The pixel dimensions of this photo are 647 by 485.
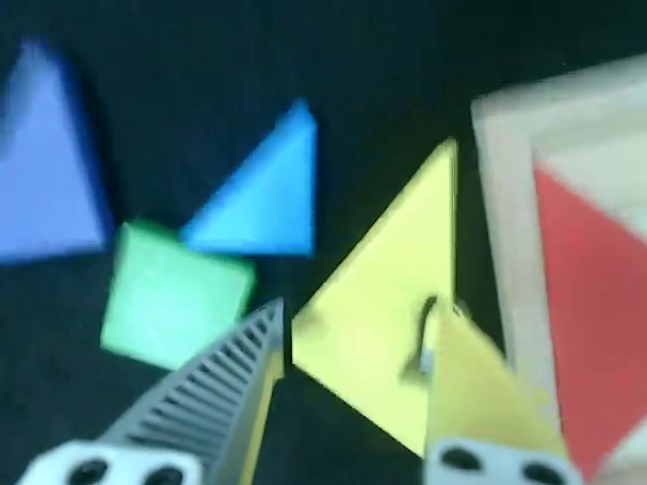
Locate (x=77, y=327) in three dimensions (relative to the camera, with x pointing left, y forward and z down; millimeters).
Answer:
(65, 128, 25)

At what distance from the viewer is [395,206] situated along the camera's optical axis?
0.112 m

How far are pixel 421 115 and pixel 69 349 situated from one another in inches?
4.48

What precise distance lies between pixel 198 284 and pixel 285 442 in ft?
0.192

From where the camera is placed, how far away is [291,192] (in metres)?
0.106

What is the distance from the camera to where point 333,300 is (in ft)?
0.387

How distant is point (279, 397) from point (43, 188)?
0.270 ft

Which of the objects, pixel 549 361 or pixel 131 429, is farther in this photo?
pixel 549 361

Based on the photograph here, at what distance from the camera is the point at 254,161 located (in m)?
0.106

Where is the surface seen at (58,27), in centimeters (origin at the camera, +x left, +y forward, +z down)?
(5.7, 10.3, -4.7)

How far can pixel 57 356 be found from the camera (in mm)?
132

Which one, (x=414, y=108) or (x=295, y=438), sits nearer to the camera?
(x=414, y=108)

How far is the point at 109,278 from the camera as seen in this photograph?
12.3cm

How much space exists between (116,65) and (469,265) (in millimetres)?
98

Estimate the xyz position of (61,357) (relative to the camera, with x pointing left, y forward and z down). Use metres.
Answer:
(0.072, 0.132, 0.034)

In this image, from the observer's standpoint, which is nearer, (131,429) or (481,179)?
(131,429)

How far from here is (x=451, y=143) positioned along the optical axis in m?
0.109

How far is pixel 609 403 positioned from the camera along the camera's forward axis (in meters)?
0.123

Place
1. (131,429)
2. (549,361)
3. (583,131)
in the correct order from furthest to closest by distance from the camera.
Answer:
(549,361) → (583,131) → (131,429)

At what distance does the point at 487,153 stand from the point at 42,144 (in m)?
0.102

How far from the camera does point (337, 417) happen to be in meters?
0.134

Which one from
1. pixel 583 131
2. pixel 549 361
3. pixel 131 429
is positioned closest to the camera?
pixel 131 429
